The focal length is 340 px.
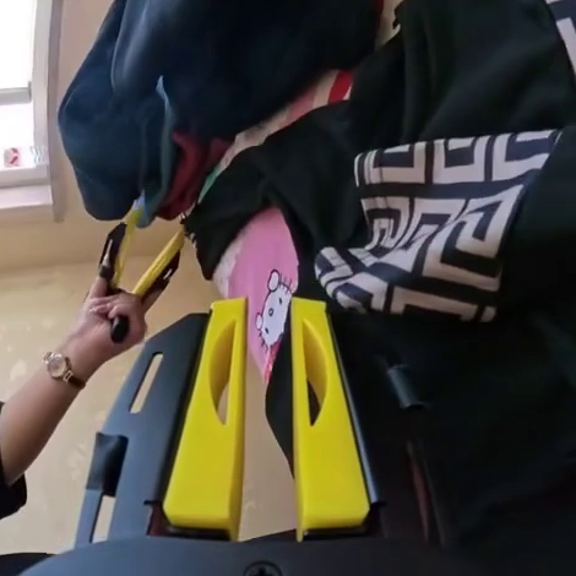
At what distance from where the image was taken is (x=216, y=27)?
8.40 inches

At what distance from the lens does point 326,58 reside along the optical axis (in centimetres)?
23.5

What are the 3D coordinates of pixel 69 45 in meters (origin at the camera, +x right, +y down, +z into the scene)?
(-0.696, -0.816, 0.826)

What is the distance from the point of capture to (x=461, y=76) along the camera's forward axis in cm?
15.6

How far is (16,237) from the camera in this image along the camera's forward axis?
122.0 centimetres

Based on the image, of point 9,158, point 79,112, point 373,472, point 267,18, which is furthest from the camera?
point 9,158

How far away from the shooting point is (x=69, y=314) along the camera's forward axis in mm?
1276

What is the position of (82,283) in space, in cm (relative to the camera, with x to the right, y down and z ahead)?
(-94.6, -3.2, 140.8)

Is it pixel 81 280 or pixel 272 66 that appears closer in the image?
pixel 272 66

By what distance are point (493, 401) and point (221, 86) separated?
31.0 cm

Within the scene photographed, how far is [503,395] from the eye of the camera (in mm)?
138

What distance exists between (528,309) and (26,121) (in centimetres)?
165.9

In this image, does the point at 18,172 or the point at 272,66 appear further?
the point at 18,172

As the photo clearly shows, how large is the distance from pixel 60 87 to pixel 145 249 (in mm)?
823

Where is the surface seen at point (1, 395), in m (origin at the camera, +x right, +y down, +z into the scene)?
(-1.026, 0.371, 0.923)

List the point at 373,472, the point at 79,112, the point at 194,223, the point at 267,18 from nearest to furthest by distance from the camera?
the point at 373,472
the point at 267,18
the point at 79,112
the point at 194,223

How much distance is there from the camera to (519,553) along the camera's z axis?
0.12 meters

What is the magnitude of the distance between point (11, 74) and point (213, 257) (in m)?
1.35

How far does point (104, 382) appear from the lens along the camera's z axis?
3.534 feet

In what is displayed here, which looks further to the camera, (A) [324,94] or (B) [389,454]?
(A) [324,94]

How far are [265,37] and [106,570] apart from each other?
0.30m

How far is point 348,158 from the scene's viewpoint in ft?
0.78

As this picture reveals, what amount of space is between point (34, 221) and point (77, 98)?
3.927ft
